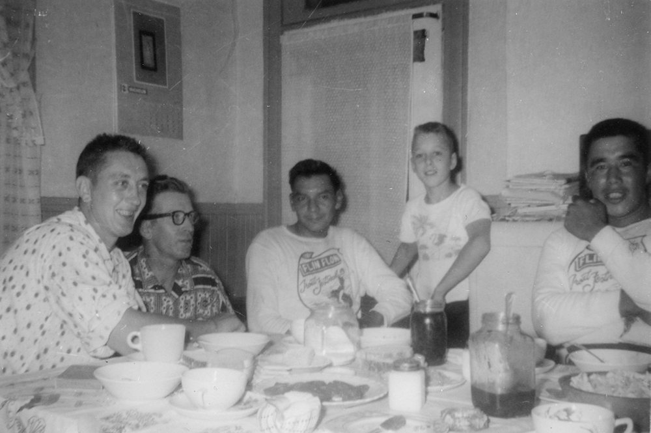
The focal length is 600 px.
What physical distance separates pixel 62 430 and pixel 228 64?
2.93 m

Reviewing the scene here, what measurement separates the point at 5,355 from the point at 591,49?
96.9 inches

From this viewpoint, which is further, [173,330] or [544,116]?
[544,116]

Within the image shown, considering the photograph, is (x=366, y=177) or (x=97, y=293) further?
(x=366, y=177)

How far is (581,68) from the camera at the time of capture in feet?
8.49

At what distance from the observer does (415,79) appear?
3.01 meters

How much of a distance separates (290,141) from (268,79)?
0.41 metres

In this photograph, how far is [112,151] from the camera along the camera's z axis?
176 cm

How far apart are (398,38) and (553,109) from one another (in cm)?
87

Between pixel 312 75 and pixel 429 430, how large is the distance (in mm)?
2785

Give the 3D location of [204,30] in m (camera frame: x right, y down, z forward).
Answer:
(-0.70, -1.07, 3.45)

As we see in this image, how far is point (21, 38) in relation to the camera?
8.30 feet

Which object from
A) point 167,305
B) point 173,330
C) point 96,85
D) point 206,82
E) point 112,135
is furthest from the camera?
point 206,82

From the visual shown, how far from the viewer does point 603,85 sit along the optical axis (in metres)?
2.54

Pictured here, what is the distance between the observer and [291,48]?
11.6 ft

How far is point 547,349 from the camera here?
1.99m

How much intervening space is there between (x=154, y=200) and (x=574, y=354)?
1.74 m

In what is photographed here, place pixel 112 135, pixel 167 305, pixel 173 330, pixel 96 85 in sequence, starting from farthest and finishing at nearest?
1. pixel 96 85
2. pixel 167 305
3. pixel 112 135
4. pixel 173 330

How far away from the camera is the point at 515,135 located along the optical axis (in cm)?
276

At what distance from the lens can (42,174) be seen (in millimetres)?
2656

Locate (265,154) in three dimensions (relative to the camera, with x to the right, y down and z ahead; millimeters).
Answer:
(-363, -377, 3639)

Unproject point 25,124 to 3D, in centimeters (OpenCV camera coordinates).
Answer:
(-129, -39, 256)
